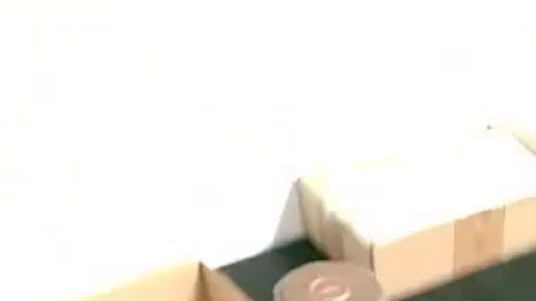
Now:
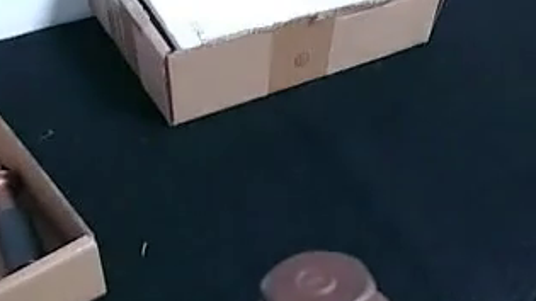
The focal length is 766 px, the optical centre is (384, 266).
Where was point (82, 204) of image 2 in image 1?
out of view
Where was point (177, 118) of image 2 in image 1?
hidden
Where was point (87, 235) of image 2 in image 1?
out of view
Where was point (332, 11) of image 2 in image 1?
[502, 201]
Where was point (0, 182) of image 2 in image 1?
out of view
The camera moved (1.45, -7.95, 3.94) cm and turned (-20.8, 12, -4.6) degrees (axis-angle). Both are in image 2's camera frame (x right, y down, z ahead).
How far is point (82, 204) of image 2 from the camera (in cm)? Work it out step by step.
Match in image 1: out of view, so can't triangulate
Depth by eye ≈ 39.3 cm
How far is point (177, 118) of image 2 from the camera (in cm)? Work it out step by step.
Match in image 1: hidden, so can't triangulate
Depth by eye ≈ 42.8 cm
